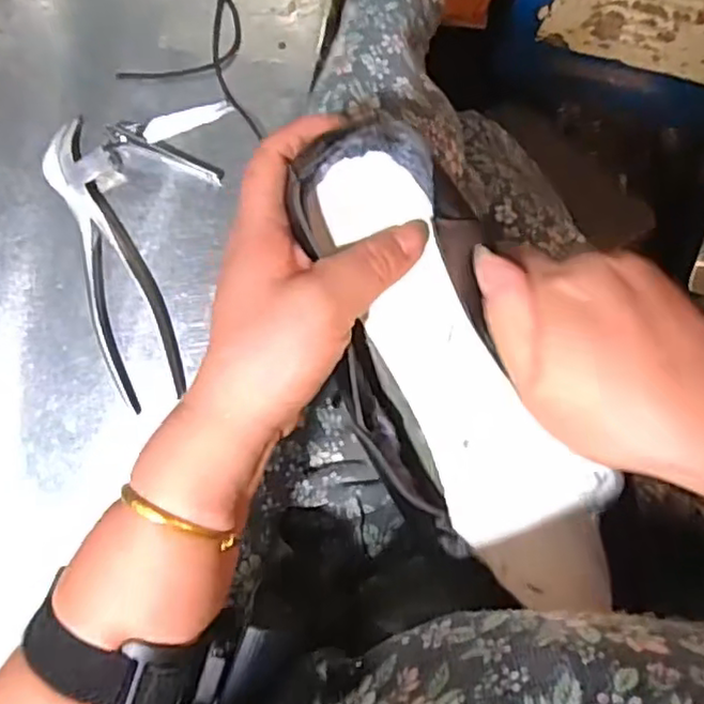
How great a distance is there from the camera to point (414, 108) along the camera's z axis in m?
0.41

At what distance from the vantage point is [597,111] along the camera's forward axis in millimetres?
1236

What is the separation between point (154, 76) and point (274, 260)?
0.845 ft

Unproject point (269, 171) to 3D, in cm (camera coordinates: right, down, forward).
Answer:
(-3.6, -7.8, 29.7)

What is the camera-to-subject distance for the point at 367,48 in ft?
1.37

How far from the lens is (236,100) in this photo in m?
0.46

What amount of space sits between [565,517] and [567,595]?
34mm

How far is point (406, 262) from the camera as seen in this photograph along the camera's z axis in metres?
0.29

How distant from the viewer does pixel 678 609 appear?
344 millimetres

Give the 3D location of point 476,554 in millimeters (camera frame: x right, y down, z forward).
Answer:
(55, 89, 302)

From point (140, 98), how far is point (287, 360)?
0.29m

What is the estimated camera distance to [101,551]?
27.5 cm

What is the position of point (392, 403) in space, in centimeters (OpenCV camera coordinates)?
(1.8, 2.4, 31.5)

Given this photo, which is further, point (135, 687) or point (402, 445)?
point (402, 445)

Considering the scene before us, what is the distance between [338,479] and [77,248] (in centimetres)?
23.7

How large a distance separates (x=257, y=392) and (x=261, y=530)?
0.15m

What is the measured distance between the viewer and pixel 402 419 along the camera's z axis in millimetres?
314

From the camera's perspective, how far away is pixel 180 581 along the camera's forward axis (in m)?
0.28

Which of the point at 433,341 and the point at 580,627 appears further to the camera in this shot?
the point at 433,341

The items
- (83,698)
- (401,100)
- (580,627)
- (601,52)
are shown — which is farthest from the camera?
(601,52)

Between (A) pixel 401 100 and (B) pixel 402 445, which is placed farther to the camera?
(A) pixel 401 100

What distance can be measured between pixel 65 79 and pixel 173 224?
0.395ft

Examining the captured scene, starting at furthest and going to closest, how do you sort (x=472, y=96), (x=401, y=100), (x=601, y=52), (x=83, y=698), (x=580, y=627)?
1. (x=472, y=96)
2. (x=601, y=52)
3. (x=401, y=100)
4. (x=83, y=698)
5. (x=580, y=627)
